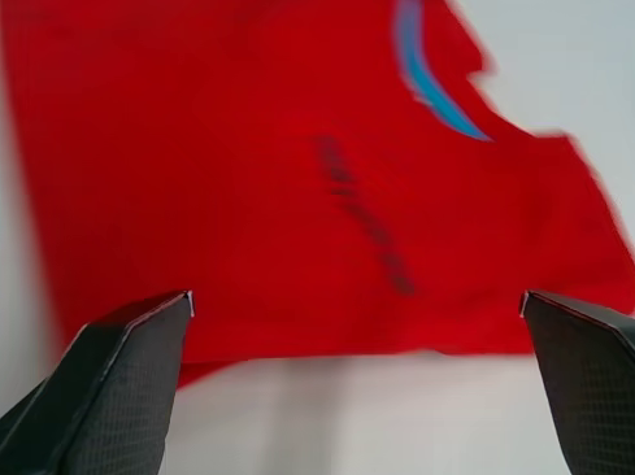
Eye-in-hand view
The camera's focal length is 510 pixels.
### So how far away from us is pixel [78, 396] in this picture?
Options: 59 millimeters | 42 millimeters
59 millimeters

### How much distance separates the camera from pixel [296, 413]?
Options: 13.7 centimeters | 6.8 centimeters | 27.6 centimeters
13.7 centimeters

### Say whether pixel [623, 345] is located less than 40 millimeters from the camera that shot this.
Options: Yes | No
No

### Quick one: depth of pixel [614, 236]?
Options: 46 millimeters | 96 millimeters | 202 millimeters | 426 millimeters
202 millimeters

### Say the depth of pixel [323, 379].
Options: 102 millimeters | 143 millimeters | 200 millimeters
143 millimeters

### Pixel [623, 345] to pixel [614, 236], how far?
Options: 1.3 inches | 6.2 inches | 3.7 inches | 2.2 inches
6.2 inches

